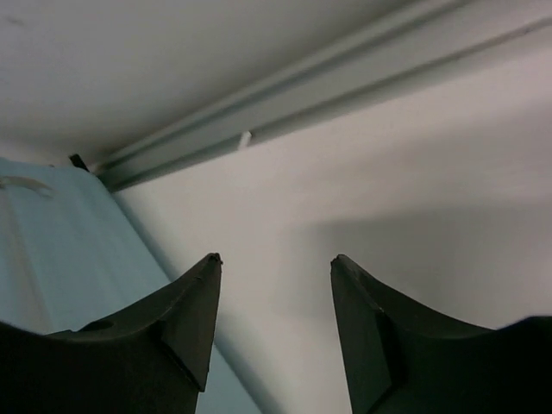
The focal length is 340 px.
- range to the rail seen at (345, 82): 0.238 m
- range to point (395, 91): 0.209 m
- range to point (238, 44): 0.258 m
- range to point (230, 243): 0.298 m
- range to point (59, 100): 0.341 m
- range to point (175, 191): 0.354 m
